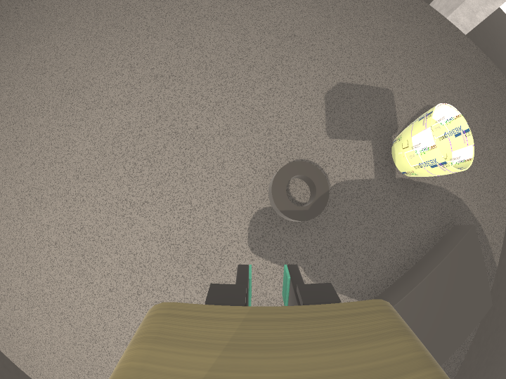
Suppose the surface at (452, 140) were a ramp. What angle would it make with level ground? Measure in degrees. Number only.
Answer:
86
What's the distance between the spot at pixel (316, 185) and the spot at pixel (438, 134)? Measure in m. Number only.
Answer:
0.187
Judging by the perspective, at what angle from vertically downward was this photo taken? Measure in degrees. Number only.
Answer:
10
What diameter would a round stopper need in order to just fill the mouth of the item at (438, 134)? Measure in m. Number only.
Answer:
0.074
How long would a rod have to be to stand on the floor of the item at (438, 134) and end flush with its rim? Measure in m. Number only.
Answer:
0.081
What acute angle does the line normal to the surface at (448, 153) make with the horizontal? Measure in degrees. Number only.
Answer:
6
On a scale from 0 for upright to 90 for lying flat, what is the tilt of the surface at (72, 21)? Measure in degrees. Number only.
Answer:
90
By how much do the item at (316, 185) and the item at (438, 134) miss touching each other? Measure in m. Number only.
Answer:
0.106
